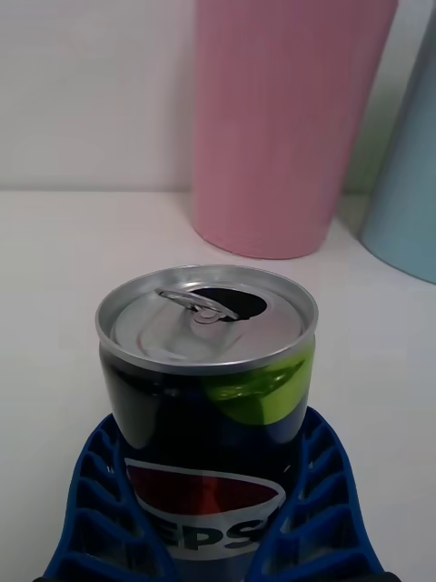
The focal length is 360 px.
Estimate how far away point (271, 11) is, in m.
0.226
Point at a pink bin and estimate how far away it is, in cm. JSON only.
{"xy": [279, 112], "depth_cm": 26.2}
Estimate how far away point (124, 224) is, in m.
0.378
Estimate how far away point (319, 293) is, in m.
0.303
